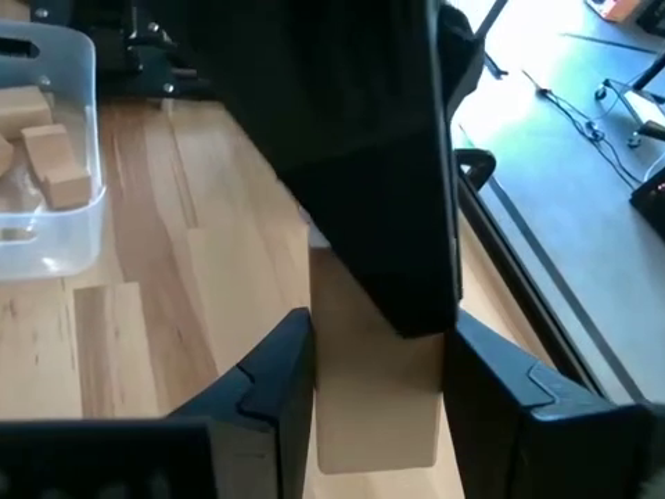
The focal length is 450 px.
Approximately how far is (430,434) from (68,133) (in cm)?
41.6

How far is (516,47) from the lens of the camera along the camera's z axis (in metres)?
3.319

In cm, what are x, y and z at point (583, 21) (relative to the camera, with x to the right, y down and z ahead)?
(233.4, -211.8, 414.2)

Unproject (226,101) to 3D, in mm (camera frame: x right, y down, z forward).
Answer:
(-17, -24, 74)

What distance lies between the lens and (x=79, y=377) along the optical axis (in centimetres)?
29.3

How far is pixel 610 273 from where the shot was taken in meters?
2.124

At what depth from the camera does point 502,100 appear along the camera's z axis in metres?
2.774

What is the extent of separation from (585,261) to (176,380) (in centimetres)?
221.7

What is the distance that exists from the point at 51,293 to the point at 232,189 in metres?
0.180

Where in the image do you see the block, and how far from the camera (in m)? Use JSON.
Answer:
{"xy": [377, 395], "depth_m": 0.099}

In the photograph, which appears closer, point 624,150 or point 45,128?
point 45,128

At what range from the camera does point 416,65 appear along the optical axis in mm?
67

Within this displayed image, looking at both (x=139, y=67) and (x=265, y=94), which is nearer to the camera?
(x=265, y=94)

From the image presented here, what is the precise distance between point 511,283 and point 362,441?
423mm

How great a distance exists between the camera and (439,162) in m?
0.070

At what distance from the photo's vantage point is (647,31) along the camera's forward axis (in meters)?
4.388

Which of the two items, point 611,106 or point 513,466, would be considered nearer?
point 513,466

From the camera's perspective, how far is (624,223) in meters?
2.441
